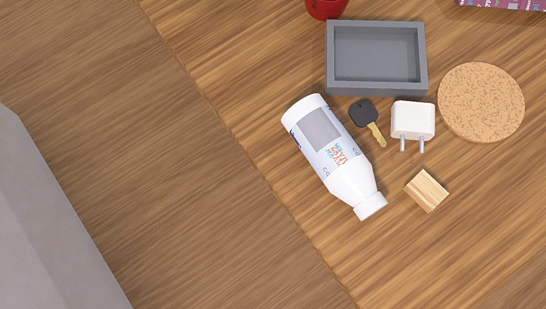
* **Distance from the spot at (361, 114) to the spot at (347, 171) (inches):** 3 inches
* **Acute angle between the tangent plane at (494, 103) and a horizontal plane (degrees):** 0 deg
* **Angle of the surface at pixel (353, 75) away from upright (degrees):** 90 deg
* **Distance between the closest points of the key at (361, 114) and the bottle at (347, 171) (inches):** 1 inch
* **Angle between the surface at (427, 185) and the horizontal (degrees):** 0 deg
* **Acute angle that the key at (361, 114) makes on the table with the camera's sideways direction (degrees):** 62 deg
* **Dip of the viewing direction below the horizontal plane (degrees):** 73 deg
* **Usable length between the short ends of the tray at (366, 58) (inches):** 3 inches
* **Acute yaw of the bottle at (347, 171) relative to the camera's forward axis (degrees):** 32 deg
